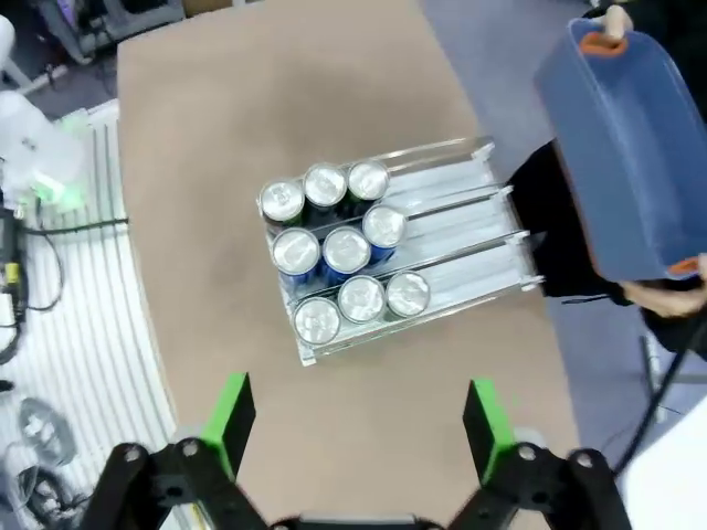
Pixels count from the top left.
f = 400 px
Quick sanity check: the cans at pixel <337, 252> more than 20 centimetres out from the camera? Yes.
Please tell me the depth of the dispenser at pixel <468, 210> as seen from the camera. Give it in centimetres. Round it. Approximately 60 centimetres.
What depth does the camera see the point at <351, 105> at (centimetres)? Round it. Close to 61 centimetres.
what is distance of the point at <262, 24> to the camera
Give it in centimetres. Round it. That's 62 centimetres.
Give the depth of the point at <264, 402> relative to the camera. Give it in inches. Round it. About 21 inches from the camera.
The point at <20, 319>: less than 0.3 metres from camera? No.
